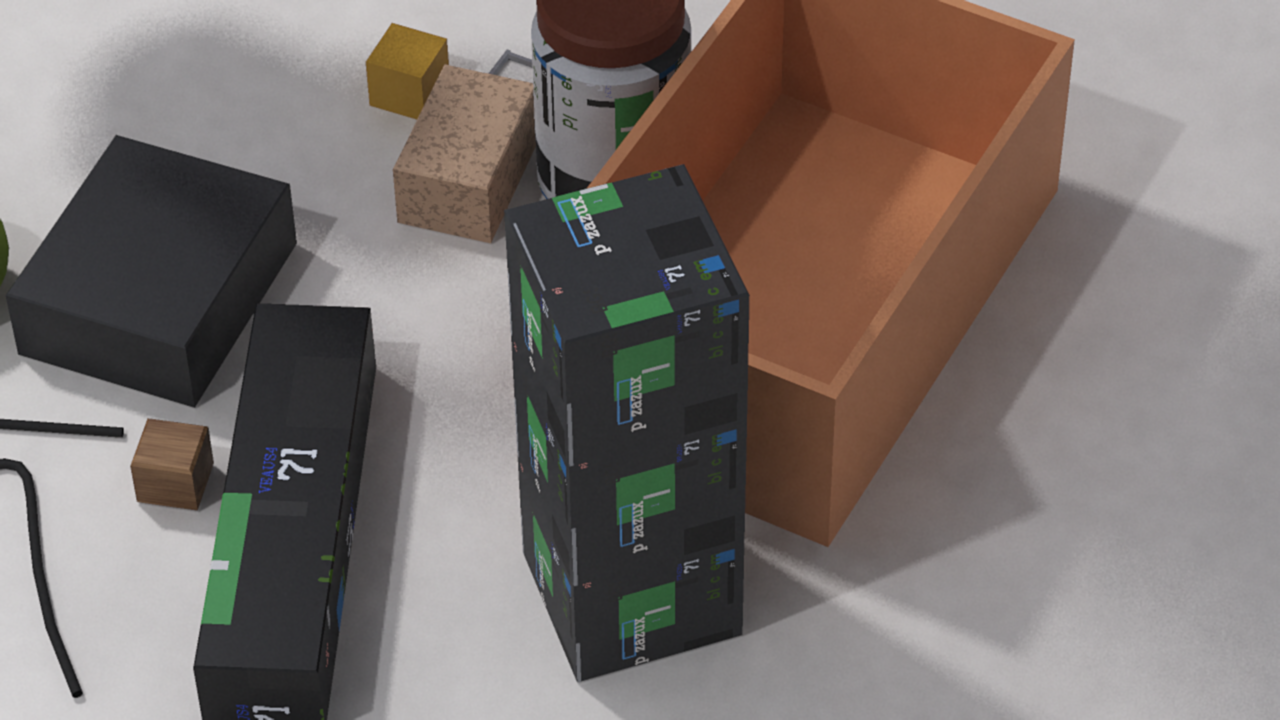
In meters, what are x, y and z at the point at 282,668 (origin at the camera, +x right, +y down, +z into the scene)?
(-0.131, 0.113, 1.301)

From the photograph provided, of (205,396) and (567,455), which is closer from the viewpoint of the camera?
(567,455)

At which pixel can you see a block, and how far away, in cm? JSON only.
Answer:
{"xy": [172, 464], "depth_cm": 138.3}

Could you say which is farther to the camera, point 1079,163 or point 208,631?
point 1079,163

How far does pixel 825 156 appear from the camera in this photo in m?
1.521

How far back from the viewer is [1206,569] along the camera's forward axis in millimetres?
1376

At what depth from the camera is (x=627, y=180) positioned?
4.090ft

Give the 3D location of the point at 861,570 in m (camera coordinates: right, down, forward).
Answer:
(0.086, 0.081, 1.377)

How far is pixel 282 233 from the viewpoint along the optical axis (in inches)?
58.01

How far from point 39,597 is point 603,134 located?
0.294 m

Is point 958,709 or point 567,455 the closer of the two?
point 567,455

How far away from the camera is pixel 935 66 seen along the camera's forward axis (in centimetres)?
148.7

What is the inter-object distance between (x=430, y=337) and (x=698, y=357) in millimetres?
255

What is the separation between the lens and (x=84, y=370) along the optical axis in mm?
1443

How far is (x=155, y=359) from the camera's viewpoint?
1.419m

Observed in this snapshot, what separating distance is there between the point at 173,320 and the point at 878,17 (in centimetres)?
31.9

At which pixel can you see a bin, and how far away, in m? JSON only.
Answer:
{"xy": [848, 205], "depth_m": 1.502}

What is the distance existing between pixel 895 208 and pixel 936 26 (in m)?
0.081

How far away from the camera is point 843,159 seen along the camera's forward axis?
1.519 metres
